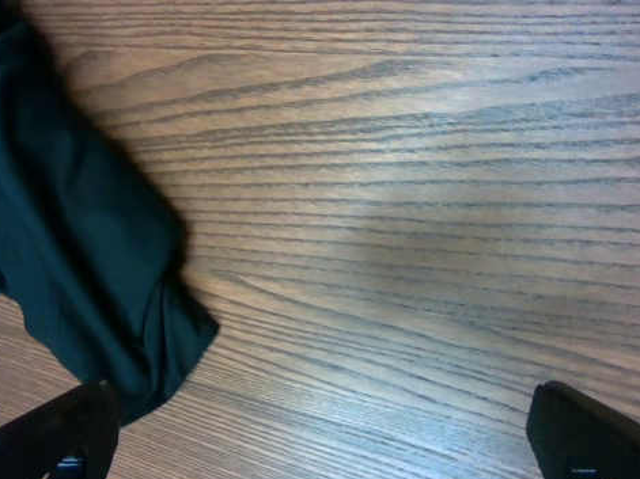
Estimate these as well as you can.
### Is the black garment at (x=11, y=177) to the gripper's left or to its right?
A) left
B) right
A)

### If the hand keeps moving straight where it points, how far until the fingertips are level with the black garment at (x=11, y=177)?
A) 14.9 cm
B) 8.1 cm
A)

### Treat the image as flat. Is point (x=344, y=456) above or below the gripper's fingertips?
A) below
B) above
A)

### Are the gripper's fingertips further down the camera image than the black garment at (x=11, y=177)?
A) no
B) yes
B)

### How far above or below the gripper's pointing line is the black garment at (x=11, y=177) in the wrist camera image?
up by 0.7 cm

